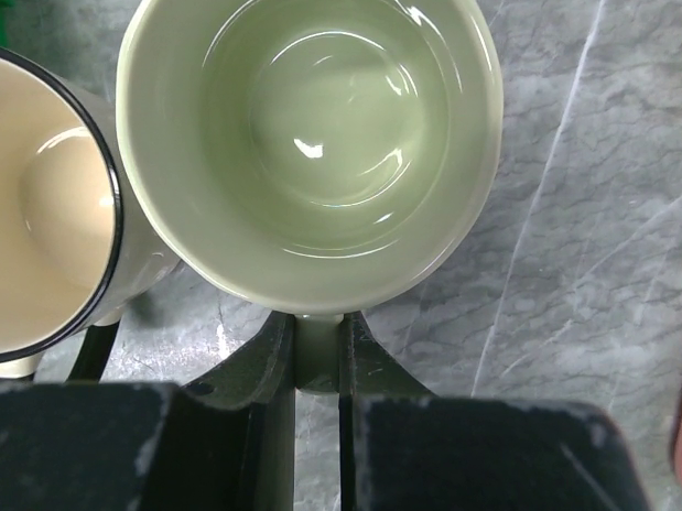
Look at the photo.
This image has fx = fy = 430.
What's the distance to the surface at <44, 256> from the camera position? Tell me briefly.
Looks like 200 mm.
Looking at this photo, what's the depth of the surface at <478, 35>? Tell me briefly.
Roughly 99 mm from the viewpoint.
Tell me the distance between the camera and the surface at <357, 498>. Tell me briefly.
30 mm or so.
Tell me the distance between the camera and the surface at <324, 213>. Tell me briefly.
Its depth is about 137 mm.
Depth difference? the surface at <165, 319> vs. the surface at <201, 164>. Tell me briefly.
The gap is 89 mm.
